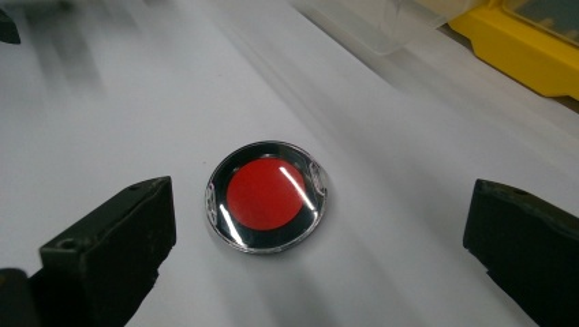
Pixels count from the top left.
Does a 4 cm opening suffice to grasp the round case seen at 265,198 across its width?
Answer: Nope
How far away does the yellow organiser seen at 526,41 sit from the point where this was shot (cm)?
Answer: 16.8
What is the true 3D distance from the round case seen at 265,198 to the yellow organiser seen at 526,41 (cm)?
Answer: 17.2
